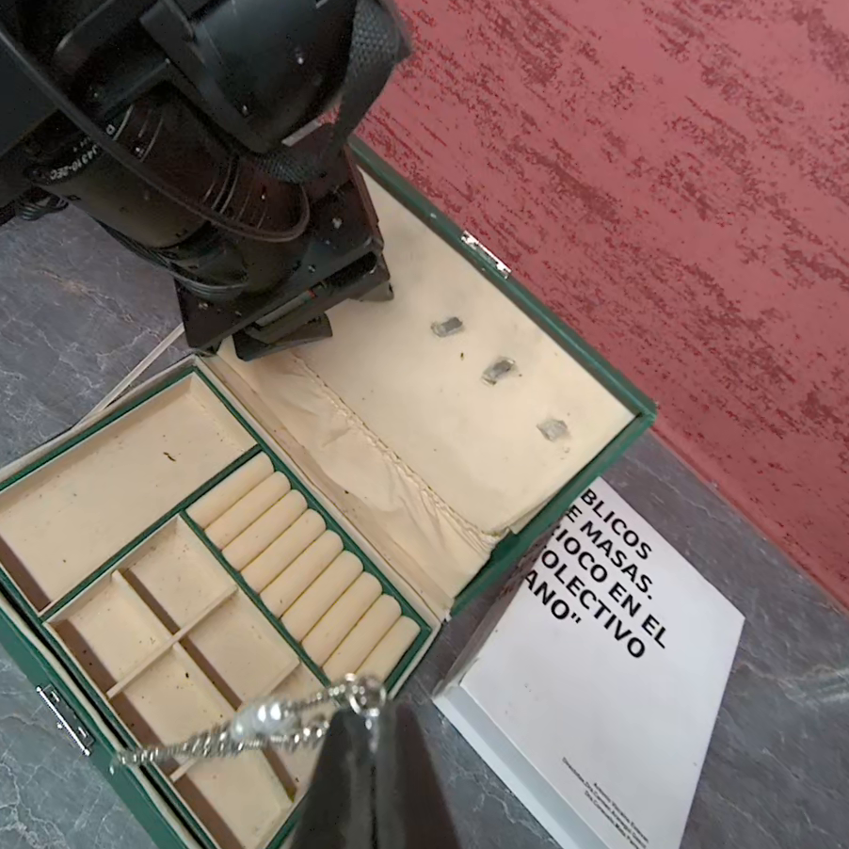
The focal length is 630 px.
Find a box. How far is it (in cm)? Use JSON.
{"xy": [248, 539], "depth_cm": 36.8}
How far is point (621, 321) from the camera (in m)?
0.65
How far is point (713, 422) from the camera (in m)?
0.65
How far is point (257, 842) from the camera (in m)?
0.30
